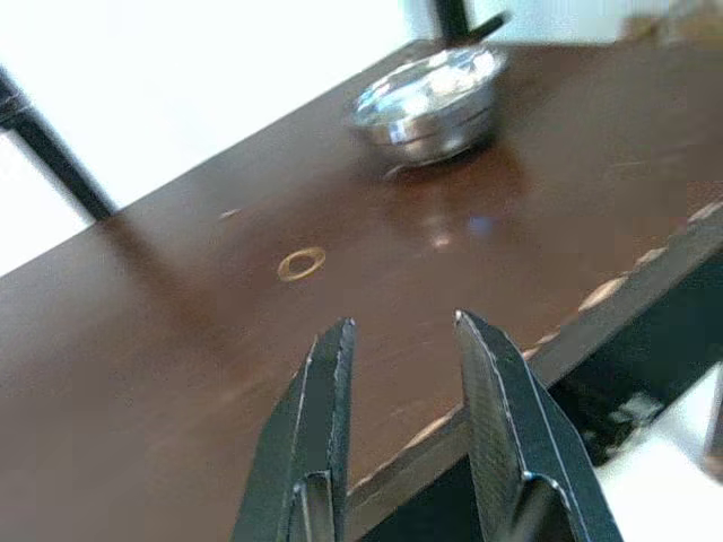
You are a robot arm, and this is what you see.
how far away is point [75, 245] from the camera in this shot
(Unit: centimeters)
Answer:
The depth is 73.9 cm.
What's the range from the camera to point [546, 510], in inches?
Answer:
2.5 in.
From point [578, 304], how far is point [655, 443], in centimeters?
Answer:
Roughly 72.4 cm in a straight line.
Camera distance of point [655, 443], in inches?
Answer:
I'd say 32.1 in.
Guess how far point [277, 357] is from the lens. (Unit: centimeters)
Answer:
The camera is 33.9 cm from point [277, 357].
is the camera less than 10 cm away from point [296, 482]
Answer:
Yes.
